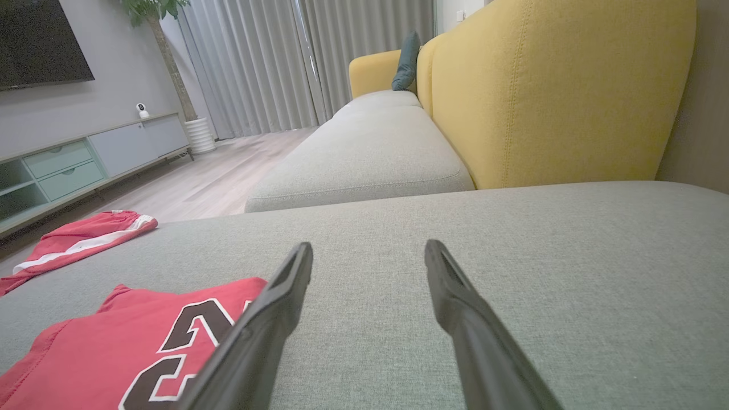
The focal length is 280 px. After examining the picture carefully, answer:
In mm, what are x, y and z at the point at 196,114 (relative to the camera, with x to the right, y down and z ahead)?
(-2132, -1441, 3511)

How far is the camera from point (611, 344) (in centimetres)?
18.0

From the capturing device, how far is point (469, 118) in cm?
67.3

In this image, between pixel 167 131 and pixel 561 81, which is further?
pixel 167 131

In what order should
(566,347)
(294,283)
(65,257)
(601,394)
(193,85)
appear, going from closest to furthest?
1. (294,283)
2. (601,394)
3. (566,347)
4. (65,257)
5. (193,85)

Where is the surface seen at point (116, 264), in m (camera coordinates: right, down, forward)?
(-0.355, 0.053, 0.390)

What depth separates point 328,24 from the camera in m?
3.236

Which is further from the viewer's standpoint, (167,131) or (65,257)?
(167,131)

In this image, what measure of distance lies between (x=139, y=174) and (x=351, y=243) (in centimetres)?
341.3

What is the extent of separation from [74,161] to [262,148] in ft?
4.944

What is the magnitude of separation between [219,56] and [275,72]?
726 mm

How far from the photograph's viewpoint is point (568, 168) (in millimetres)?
503

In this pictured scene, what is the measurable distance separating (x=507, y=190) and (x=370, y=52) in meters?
3.574

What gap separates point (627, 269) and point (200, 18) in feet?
14.937

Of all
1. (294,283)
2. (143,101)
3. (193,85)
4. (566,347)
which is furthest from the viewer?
(193,85)

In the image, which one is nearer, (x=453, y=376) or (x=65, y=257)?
(x=453, y=376)

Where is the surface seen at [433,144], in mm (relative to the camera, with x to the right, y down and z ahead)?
(190, -230, 773)

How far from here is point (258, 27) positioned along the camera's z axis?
329.2cm

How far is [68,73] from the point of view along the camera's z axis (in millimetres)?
2016

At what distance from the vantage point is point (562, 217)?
319mm

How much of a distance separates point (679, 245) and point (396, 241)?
0.269 metres

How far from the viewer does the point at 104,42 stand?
2.369m

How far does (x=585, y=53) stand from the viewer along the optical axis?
1.365 ft
